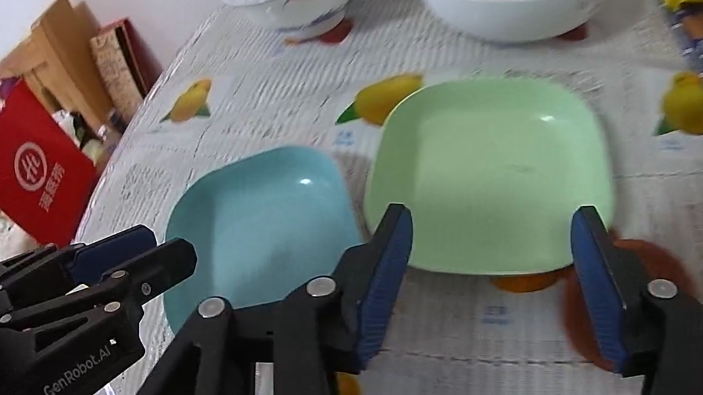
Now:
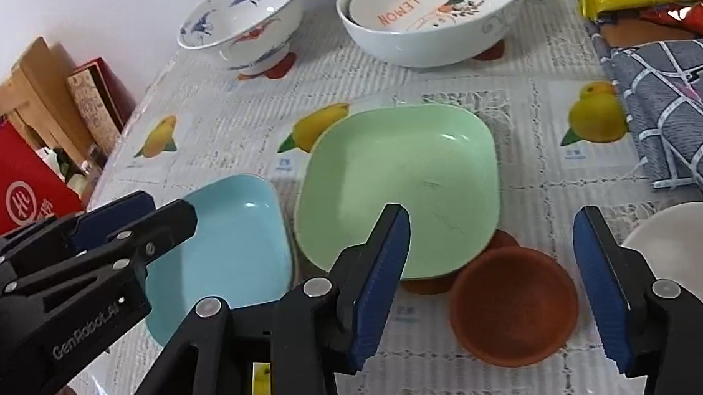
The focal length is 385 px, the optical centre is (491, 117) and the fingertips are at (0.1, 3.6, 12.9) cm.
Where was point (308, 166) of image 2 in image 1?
[380, 140]
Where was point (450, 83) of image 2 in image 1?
[534, 61]
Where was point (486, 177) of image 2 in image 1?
[588, 163]
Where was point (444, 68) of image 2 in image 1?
[527, 44]
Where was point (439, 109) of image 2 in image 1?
[530, 87]
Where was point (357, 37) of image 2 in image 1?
[433, 2]
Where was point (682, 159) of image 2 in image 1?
out of view
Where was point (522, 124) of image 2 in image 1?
[614, 109]
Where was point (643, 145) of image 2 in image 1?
out of view
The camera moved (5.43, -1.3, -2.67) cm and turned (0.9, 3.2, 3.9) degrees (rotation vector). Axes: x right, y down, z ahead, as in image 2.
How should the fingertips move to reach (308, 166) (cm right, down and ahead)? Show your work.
Match in image 1: (380, 140)
Lens distortion: too large to triangulate
Depth ≈ 26.3 cm
Right of the camera ≈ -13.7 cm
Down from the camera ≈ 3.6 cm
Offset = (right, down, depth) - fingertips = (-13.7, 3.6, 26.3) - (0.1, 3.6, 12.9) = (-13.8, 0.0, 13.4) cm
Between the fingers? no
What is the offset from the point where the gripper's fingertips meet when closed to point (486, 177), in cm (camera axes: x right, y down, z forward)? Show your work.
Match in image 1: (588, 163)
Lens distortion: small
With the camera's turn undone = (588, 163) rotated by (-0.9, -3.2, -3.9) degrees = (569, 163)
Disparity in x = 569 - 486 = 83 px
Pixels from centre = 569 - 491 = 78 px
Depth = (focal length · move right - pixels from centre · move ahead) / disparity = (385 · 5.43 - 78 · (-2.67)) / 83 = (2090.55 - (-208.26)) / 83 = 2298.81 / 83 = 27.7 cm
Right of the camera = (x - centre x) · depth / focal length = (486 - 491) · 27.7 / 385 = -0.4 cm
Down from the camera = (y - centre y) · depth / focal length = (177 - 117) · 27.7 / 385 = 4.3 cm
Offset = (right, down, depth) - fingertips = (-0.4, 4.3, 27.7) - (0.1, 3.6, 12.9) = (-0.5, 0.7, 14.8) cm
Between the fingers? no
